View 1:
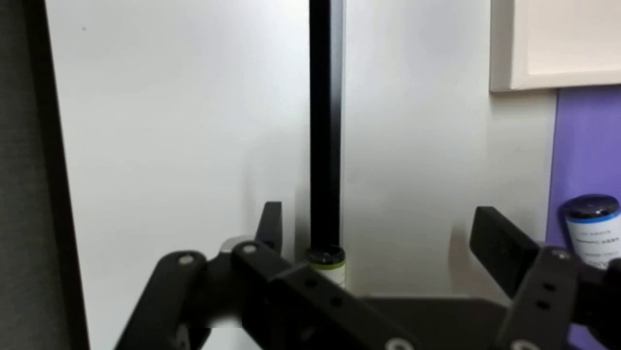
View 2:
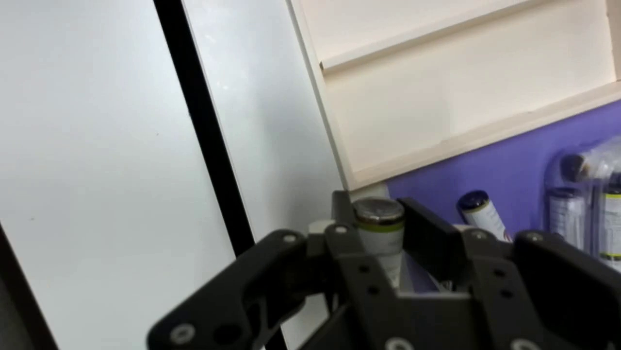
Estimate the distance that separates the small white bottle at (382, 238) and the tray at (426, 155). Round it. 6 inches
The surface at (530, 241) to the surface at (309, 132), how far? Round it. 7 inches
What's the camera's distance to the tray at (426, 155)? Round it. 11 inches
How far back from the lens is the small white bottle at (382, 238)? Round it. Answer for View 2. 6 inches
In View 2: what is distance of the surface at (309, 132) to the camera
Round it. 11 inches
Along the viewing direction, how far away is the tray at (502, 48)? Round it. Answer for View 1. 7 inches
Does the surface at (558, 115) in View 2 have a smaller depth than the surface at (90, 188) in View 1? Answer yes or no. No
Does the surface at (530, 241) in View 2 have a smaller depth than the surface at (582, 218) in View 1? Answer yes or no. Yes
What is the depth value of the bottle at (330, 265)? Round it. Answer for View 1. 8 inches
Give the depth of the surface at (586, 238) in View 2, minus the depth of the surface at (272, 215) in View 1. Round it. 6 inches
